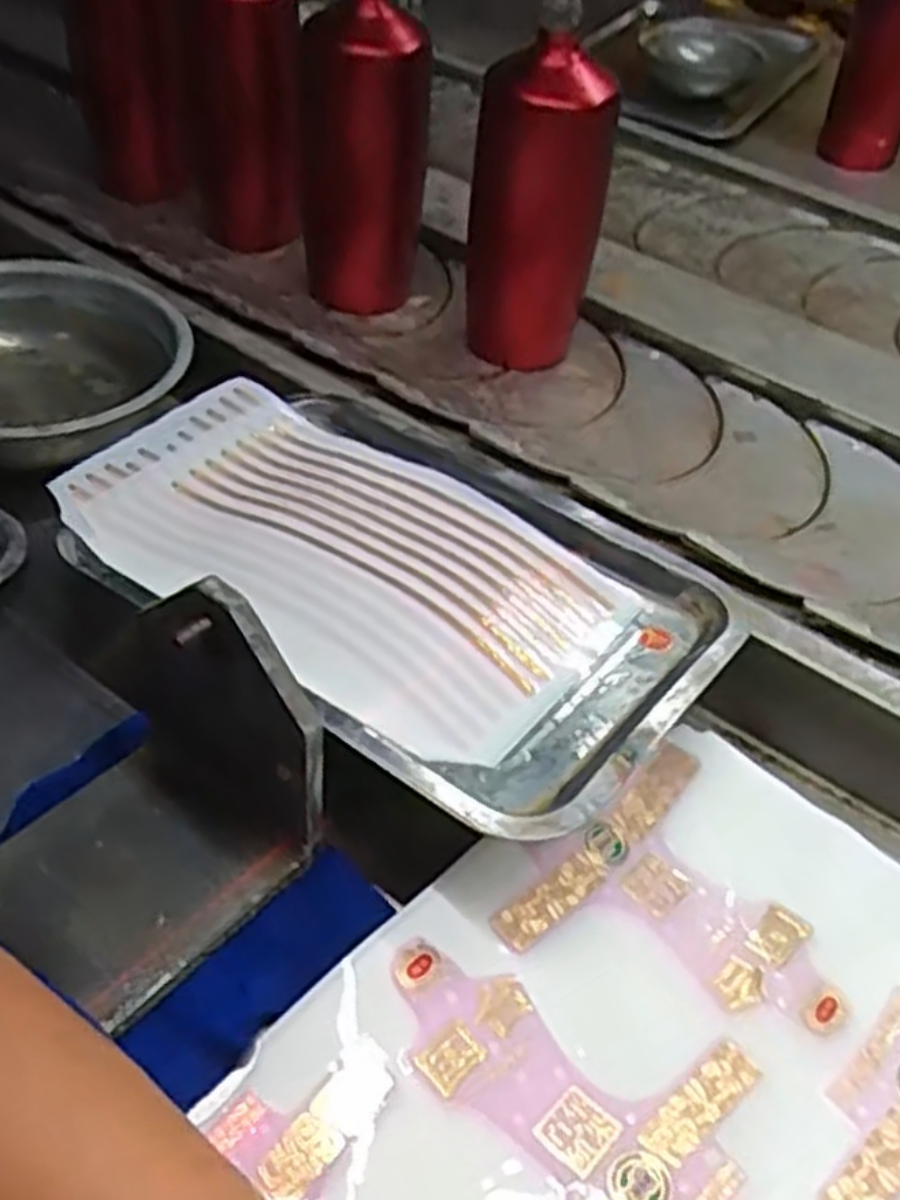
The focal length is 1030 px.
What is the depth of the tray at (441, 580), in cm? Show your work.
Opposite edges: (156, 417), (657, 747)
Real span ≈ 29.6 cm
Span in the image = sqrt((657 - 156)^2 + (747 - 417)^2) = 600 px
Depth = focal length * real span / span in the image = 1030 * 29.6 / 600 = 50.8 cm
